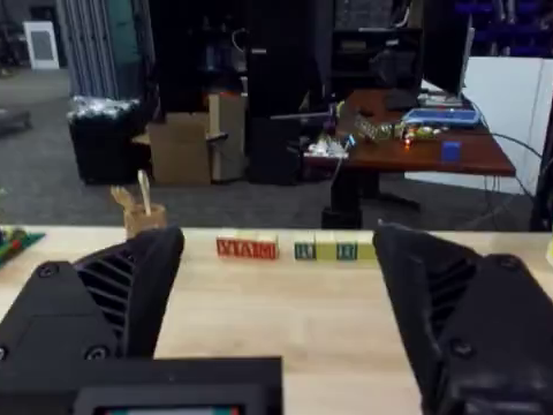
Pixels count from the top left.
Between pixel x=363, y=281 and pixel x=317, y=23, the one that lies farther from the camera is pixel x=317, y=23.
In the real scene, pixel x=484, y=16 and pixel x=348, y=19 are separated by 1.07 m, point to point.
The distance from the camera to pixel x=484, y=16 is 3.32 m.
Looking at pixel x=13, y=126 and pixel x=36, y=244, the camera sits closer to pixel x=36, y=244.
The camera sees pixel x=222, y=29 at a depth of 3.81 m.
